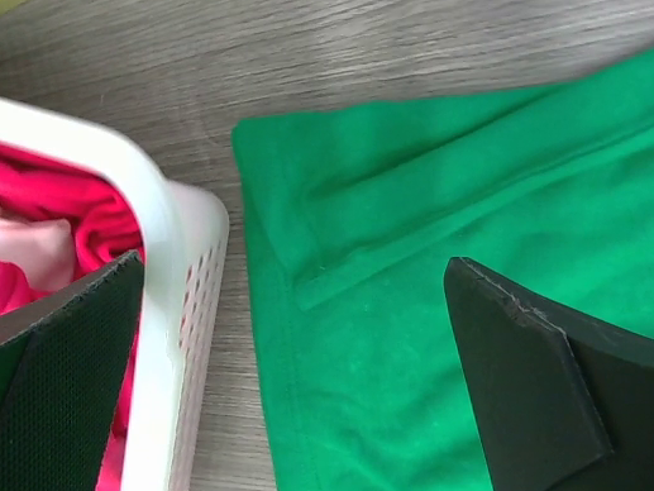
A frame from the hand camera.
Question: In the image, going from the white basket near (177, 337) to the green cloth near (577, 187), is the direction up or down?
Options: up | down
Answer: up

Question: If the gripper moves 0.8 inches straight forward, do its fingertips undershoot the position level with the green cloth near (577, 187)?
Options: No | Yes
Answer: Yes

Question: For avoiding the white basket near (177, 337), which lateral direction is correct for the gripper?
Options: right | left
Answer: right

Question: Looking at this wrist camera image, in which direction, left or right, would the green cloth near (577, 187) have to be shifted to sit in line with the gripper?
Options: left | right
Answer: left

